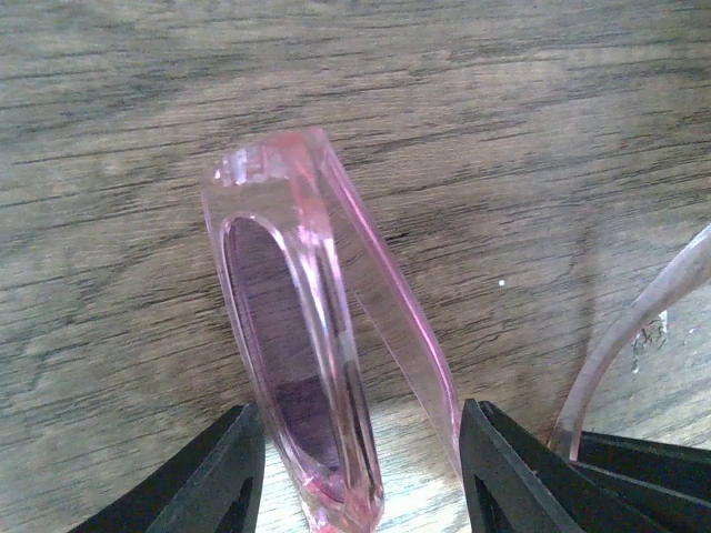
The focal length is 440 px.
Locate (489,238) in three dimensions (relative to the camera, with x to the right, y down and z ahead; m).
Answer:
(0.032, -0.008, 0.108)

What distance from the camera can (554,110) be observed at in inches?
4.20

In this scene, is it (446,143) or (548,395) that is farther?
(548,395)

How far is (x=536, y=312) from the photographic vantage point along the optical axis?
0.382ft

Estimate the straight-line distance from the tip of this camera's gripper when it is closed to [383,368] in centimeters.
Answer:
1.6

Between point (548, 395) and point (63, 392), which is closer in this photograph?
point (63, 392)

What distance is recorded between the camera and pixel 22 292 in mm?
79

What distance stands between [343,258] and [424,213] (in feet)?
0.071

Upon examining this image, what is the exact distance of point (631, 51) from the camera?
0.110 metres

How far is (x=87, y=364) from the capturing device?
0.277ft

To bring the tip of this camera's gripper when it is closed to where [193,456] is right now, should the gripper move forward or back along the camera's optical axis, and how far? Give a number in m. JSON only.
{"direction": "back", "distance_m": 0.027}

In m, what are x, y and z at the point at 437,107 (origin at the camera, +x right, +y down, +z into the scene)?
(0.017, -0.037, 0.097)

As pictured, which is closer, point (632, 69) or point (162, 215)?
point (162, 215)

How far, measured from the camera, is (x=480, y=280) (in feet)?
0.358

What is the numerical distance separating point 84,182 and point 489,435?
0.281ft

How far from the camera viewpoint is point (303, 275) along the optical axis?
9.4 cm

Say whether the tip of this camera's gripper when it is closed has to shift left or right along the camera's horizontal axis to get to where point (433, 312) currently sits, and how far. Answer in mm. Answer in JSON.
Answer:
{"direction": "right", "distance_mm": 17}

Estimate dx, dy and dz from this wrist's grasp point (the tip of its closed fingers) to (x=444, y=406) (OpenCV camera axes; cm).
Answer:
(2.1, 0.1, 1.8)

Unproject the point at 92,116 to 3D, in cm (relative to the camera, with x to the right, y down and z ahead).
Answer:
(-4.8, -2.8, 7.7)

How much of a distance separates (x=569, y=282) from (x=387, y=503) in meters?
0.076

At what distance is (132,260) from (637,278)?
0.432 ft

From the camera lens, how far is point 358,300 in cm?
10.0

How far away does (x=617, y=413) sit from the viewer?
13.4 centimetres

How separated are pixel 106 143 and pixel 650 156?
0.436 feet

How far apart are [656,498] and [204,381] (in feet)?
0.306
